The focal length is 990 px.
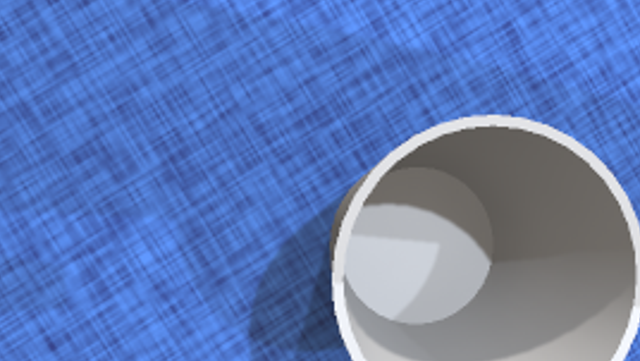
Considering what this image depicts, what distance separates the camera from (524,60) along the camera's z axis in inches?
14.27

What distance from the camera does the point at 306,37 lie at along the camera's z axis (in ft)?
1.149

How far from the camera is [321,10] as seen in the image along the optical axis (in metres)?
0.351

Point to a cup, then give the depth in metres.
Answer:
(488, 276), 0.358 metres

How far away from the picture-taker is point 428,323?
0.356 meters

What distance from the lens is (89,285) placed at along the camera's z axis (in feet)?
1.124

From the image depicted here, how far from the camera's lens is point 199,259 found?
34.8 cm
